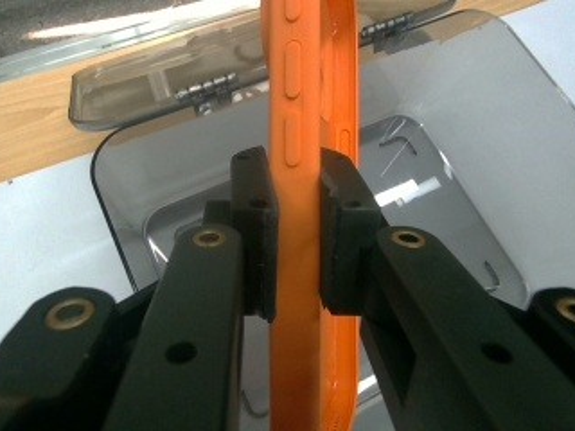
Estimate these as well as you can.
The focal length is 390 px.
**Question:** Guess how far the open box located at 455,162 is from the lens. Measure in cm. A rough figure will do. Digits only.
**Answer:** 30

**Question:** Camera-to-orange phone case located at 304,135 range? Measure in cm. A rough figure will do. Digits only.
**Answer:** 10

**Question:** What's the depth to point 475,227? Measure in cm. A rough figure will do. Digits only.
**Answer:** 28

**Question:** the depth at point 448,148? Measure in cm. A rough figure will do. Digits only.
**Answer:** 30

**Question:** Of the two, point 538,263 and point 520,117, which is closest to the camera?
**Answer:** point 520,117

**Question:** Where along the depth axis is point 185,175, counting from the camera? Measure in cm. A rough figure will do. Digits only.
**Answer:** 27

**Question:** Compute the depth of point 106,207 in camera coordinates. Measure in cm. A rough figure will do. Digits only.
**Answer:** 16

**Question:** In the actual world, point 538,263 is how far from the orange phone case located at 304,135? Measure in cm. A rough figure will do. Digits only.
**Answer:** 25

